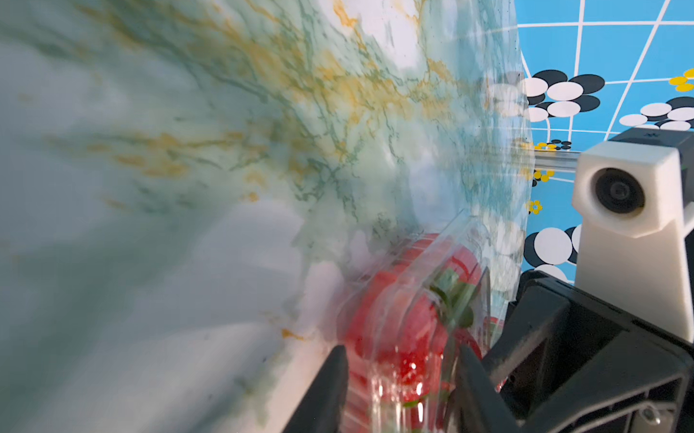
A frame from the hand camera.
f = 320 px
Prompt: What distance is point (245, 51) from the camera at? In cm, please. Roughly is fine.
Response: 8 cm

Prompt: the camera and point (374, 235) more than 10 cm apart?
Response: yes

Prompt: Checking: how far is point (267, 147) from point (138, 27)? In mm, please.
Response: 36 mm

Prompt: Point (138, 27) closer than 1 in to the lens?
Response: no

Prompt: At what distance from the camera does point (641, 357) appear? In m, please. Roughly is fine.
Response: 0.11 m

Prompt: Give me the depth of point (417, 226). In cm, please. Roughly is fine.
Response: 18 cm

